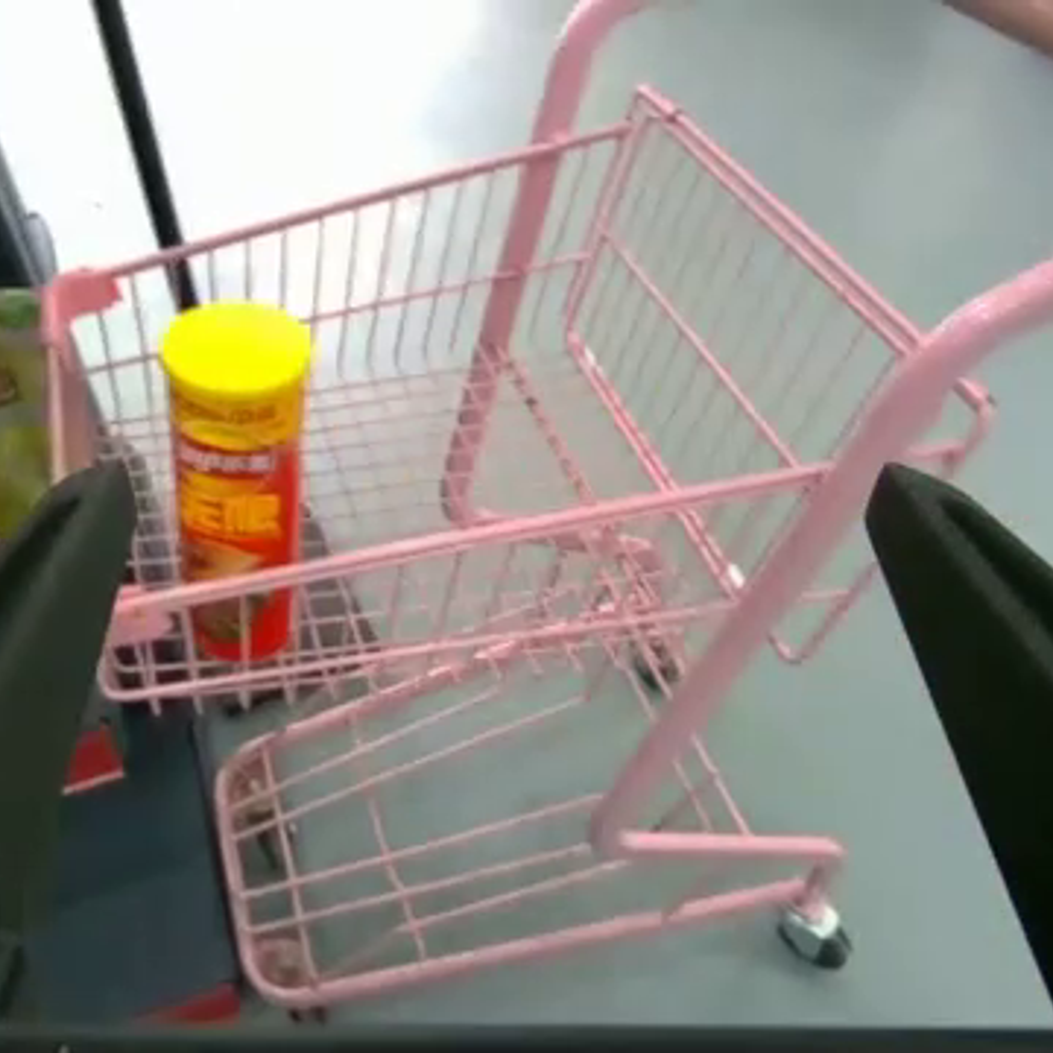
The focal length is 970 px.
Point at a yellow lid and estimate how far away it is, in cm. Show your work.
Location: (235, 349)
Opposite edges: (162, 351), (308, 351)
Apparent size = 308 − 162 = 146 px
Real size ≈ 6.6 cm
Distance from the camera = focal length × real size ÷ apparent size = 970 × 6.6 ÷ 146 = 43.8 cm
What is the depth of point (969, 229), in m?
2.103
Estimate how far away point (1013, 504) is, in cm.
151.5
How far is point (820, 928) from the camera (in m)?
1.077
